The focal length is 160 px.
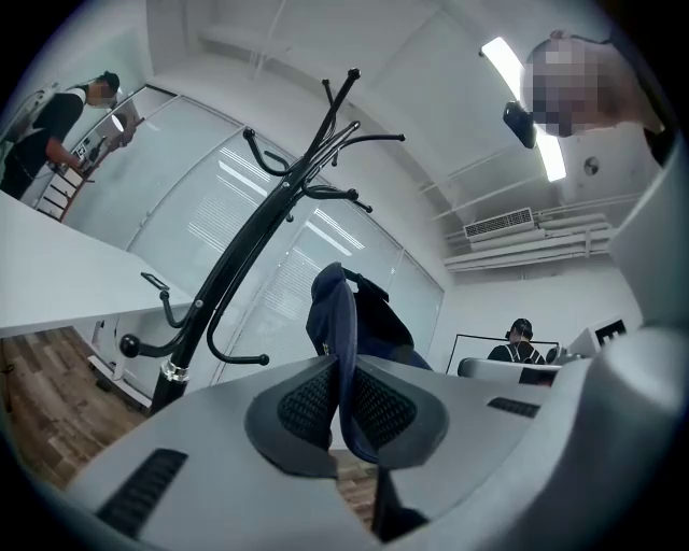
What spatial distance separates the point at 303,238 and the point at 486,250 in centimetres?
230.9

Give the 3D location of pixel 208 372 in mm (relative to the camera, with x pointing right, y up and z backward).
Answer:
(-972, -707, -869)

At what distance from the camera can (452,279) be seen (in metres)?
2.453

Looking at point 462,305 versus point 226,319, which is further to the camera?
point 462,305

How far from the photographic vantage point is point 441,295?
2.243m

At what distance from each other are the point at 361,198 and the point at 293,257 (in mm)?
972

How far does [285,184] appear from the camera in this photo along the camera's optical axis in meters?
0.252

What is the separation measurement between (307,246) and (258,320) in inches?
27.09

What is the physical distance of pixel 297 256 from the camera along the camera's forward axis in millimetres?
1267

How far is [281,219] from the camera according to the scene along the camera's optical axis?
10.18 inches

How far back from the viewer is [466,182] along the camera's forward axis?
5.338 ft

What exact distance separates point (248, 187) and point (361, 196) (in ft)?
3.602

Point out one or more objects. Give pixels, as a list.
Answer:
- brim (347, 355)
- crown (355, 312)

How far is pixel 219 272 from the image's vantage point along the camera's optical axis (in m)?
0.195

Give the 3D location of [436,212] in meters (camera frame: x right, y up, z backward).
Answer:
(1.541, 1.036, -2.338)

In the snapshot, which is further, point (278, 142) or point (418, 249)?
point (418, 249)

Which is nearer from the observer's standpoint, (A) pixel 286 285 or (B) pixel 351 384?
(B) pixel 351 384

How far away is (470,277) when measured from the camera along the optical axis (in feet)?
7.389
